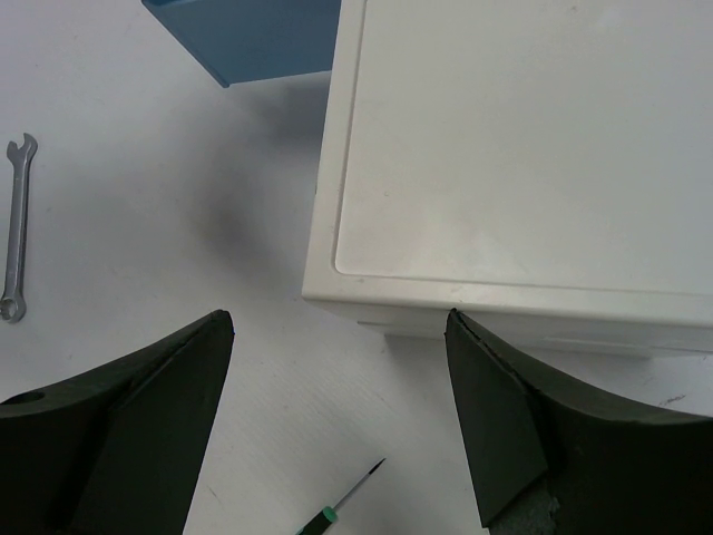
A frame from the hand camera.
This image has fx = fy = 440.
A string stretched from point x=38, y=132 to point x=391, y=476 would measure 46.1 centimeters.
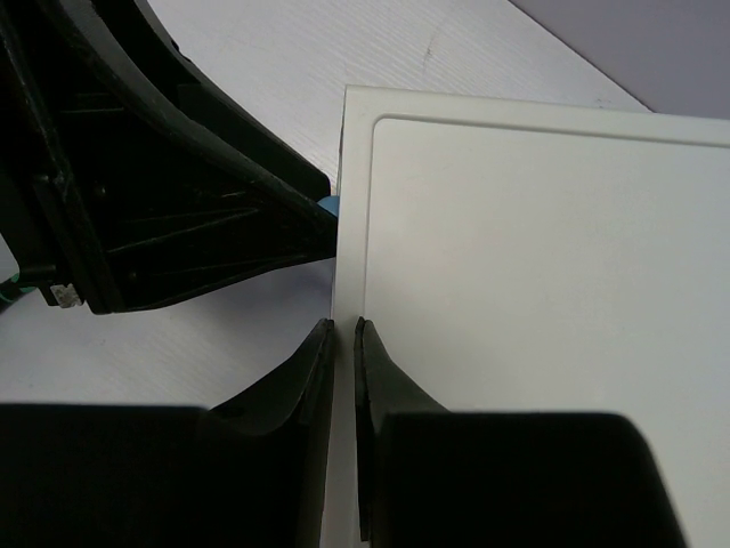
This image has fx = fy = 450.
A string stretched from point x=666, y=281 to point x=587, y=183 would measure 4.5 centimeters.
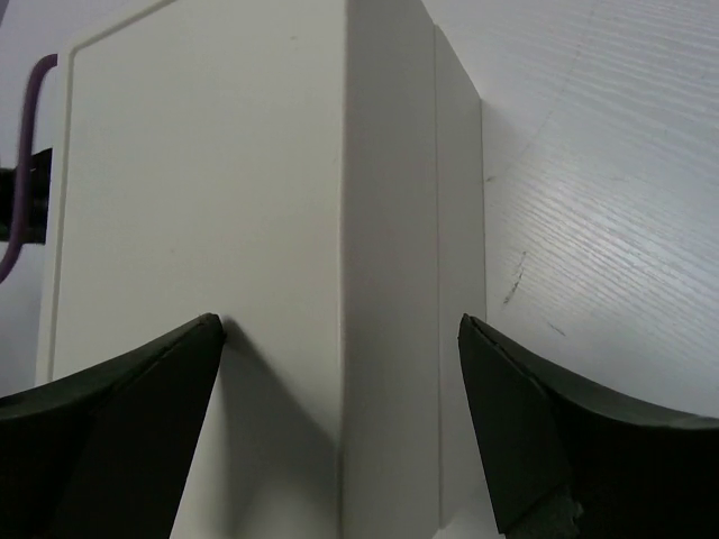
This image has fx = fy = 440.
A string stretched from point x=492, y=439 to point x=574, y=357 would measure 14.4 centimeters.
